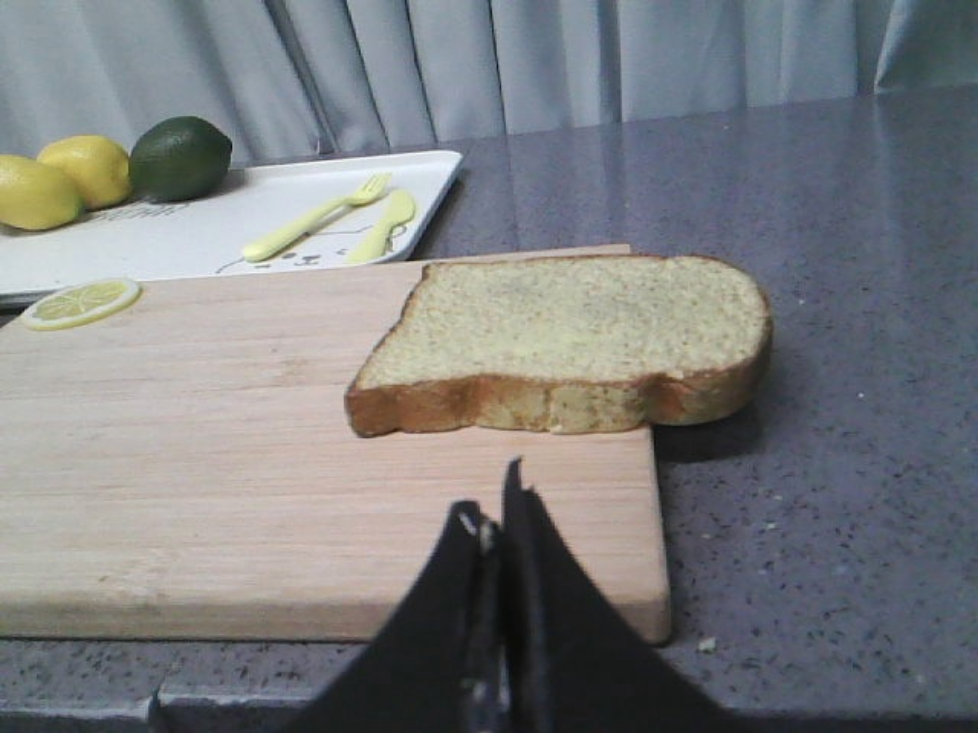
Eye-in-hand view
Sideways distance, fingertips to the bread?
2.8 cm to the right
How far across, left or right, is the wooden cutting board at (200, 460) from the jaws?
10.2 cm to the left
How far must the jaws travel forward to reach the level of the bread?
15.4 cm
Robot, how far forward along the approach axis is the wooden cutting board from your fingertips?
13.2 cm
